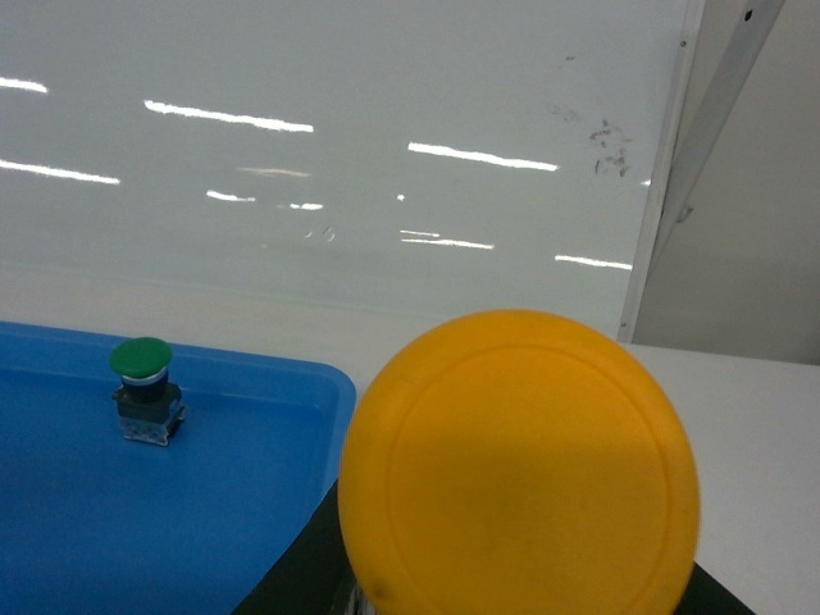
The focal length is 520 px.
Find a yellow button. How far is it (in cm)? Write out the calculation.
Pixel: (518, 469)
Edges: (342, 462), (695, 462)
Span in pixels = 695 - 342 = 353 px
Physical span ≈ 4.5 cm
Distance from the camera = focal length × physical span / span in pixels = 520 × 4.5 / 353 = 6.6 cm
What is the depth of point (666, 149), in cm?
58.9
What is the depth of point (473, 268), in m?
0.589
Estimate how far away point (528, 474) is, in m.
0.064
